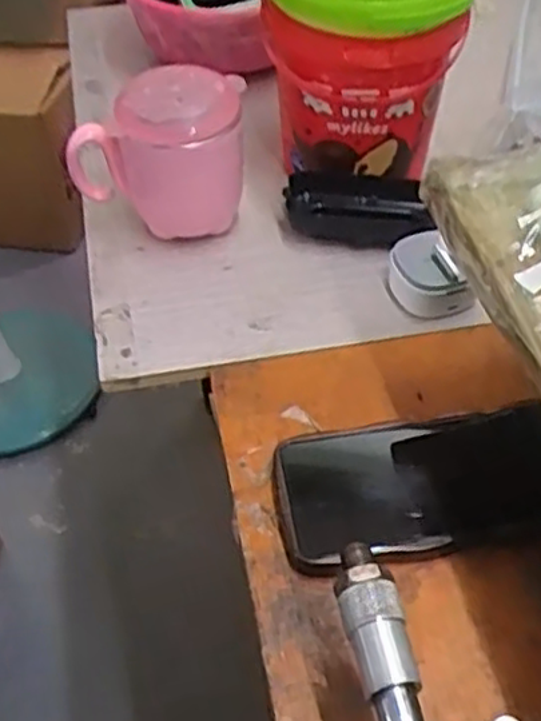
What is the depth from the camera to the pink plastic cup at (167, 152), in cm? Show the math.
Opposite edges: (65, 152), (242, 152)
True span parallel to the image plane ≈ 11.6 cm
Span in pixels = 242 − 65 = 177 px
Focal length ≈ 830 px
Depth = focal length × true span ÷ span in pixels = 830 × 11.6 ÷ 177 = 54.4 cm
